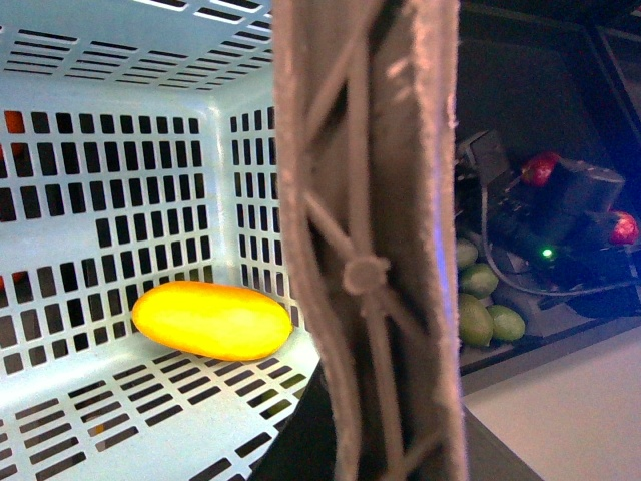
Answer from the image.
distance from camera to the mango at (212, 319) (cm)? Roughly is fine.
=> Around 29 cm.
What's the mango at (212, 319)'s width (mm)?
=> That'd be about 54 mm.
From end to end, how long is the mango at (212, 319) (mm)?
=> Best guess, 118 mm.
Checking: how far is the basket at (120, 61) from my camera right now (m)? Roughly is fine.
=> It's 0.22 m away.
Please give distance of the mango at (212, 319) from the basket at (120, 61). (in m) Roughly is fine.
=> Looks like 0.17 m.
